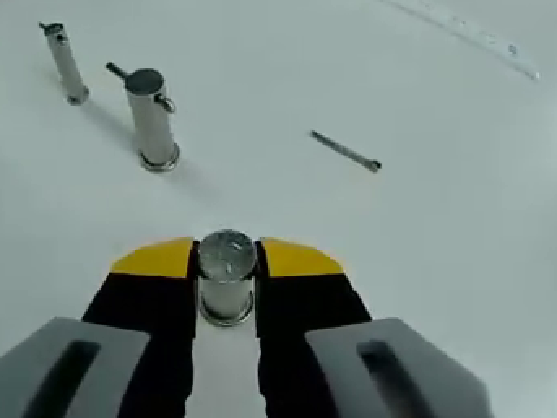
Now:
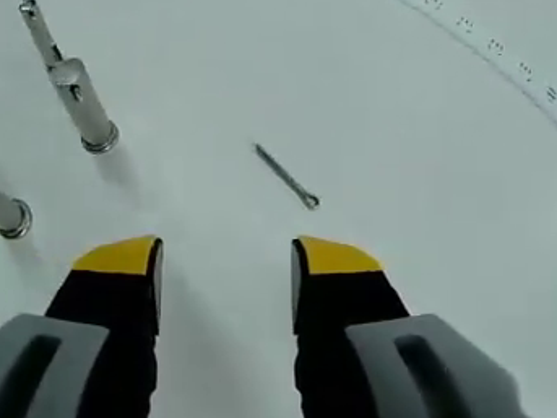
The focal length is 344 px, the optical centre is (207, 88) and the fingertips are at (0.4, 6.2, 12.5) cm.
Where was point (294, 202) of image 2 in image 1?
[358, 171]
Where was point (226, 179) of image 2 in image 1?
[295, 165]
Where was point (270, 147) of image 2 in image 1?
[324, 131]
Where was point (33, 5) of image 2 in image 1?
[61, 29]
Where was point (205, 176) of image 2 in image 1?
[275, 167]
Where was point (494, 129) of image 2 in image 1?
[481, 85]
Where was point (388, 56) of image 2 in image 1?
[381, 42]
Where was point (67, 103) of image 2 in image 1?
[121, 124]
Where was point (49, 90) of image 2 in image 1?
[77, 119]
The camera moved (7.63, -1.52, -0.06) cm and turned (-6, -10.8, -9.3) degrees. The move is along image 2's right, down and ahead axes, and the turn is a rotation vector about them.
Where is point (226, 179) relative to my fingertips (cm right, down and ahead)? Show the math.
Same point in image 1: (295, 165)
Lens distortion: small
Without the rotation = (295, 165) rotated by (6, 10.8, 9.3) degrees = (354, 151)
Parallax in x = 354 - 226 = 128 px
Pixels from centre = 354 - 207 = 147 px
Depth = (focal length * move right - pixels from centre * move ahead) / parallax = (344 * 7.63 - 147 * (-0.06)) / 128 = (2624.72 - (-8.82)) / 128 = 2633.54 / 128 = 20.6 cm
Right of the camera ≈ 1.2 cm
Down from the camera ≈ 5.6 cm
Offset = (right, down, depth) - fingertips = (1.2, 5.6, 20.6) - (0.4, 6.2, 12.5) = (0.8, -0.6, 8.1) cm
Is that point where the fingertips would close? no
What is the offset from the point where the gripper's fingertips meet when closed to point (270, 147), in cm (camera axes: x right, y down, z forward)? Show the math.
Same point in image 1: (324, 131)
Lens distortion: small
Without the rotation = (324, 131) rotated by (6, 10.8, 9.3) degrees = (394, 122)
Parallax in x = 394 - 270 = 124 px
Pixels from centre = 394 - 207 = 187 px
Depth = (focal length * move right - pixels from centre * move ahead) / parallax = (344 * 7.63 - 187 * (-0.06)) / 124 = (2624.72 - (-11.22)) / 124 = 2635.94 / 124 = 21.3 cm
Right of the camera = (x - centre x) * depth / focal length = (270 - 207) * 21.3 / 344 = 3.9 cm
Down from the camera = (y - centre y) * depth / focal length = (147 - 88) * 21.3 / 344 = 3.7 cm
Offset = (right, down, depth) - fingertips = (3.9, 3.7, 21.3) - (0.4, 6.2, 12.5) = (3.5, -2.5, 8.8) cm
Is that point where the fingertips would close? no
